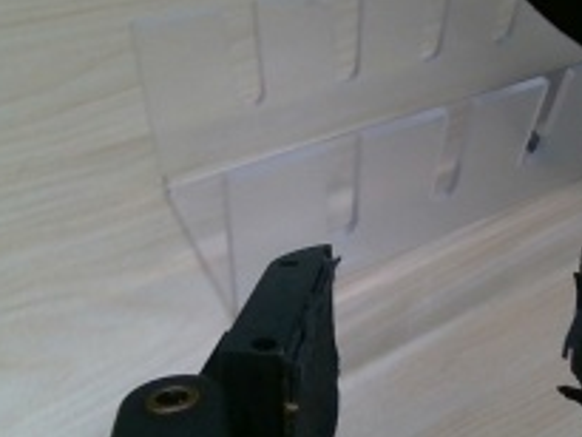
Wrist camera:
In the real scene, the rack located at x=373, y=166 and the point at x=540, y=123 are separated by 67 mm, point to point.
In the real scene, the point at x=120, y=211 and the point at x=489, y=1 are separated by 162 mm, point to point.
In the real scene, the point at x=376, y=415 and the point at x=560, y=276 are separated by 93 mm, point to point.
In the real scene, the point at x=486, y=268 and the point at x=35, y=183 are separated by 167 mm, point to point.
Of the point at x=486, y=268 and the rack located at x=373, y=166, the one in front from the camera's view is the rack located at x=373, y=166.
